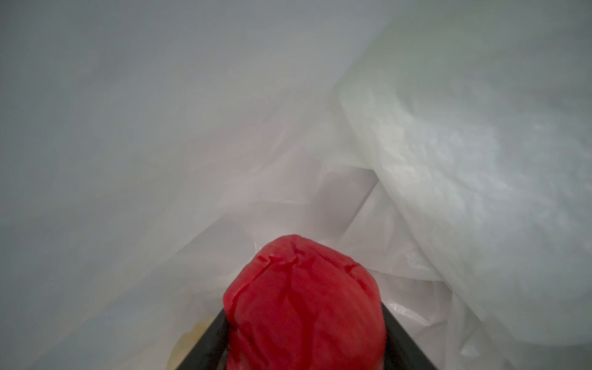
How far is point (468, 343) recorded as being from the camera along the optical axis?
0.427 feet

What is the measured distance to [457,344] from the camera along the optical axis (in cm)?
13.3

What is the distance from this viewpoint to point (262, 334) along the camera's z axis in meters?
0.064

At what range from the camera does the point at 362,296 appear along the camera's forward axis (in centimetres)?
7.2

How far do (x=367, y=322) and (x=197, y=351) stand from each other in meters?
0.052

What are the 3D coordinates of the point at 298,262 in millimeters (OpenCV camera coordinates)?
(-1, 25, 78)

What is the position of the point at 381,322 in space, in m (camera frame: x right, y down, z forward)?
(0.027, 0.041, 0.070)

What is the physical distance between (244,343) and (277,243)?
0.035 metres

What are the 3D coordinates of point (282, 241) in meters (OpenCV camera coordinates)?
(-0.008, 0.020, 0.090)

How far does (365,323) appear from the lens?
6.7cm

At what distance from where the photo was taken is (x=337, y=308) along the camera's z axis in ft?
0.220

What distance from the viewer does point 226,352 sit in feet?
0.220

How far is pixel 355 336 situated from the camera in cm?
6.4

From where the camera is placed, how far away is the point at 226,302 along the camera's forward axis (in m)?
0.075
